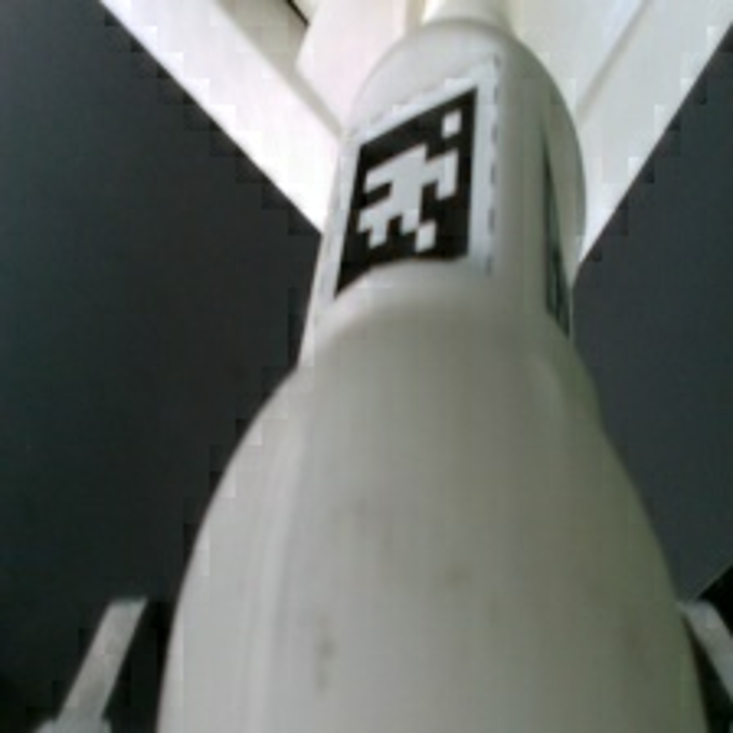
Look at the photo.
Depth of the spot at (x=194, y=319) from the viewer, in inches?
Depth: 9.1 in.

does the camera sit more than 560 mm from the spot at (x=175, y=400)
no

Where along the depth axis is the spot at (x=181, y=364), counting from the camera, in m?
About 0.242 m from the camera.

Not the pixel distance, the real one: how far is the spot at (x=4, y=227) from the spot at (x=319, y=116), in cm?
I'd say 15.8 cm.

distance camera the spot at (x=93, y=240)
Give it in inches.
It's about 8.8 in away.

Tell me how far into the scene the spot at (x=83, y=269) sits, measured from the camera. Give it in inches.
Somewhere near 9.0 in.

